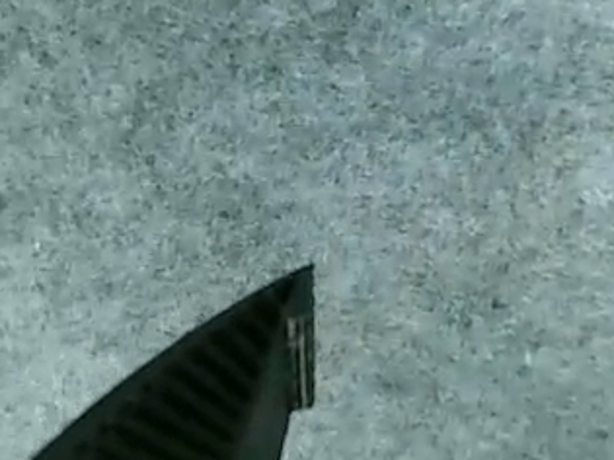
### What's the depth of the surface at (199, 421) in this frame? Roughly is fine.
The image puts the surface at (199, 421) at a depth of 10 centimetres.

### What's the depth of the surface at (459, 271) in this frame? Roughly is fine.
The image puts the surface at (459, 271) at a depth of 15 centimetres.

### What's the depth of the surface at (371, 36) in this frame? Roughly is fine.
The image puts the surface at (371, 36) at a depth of 14 centimetres.

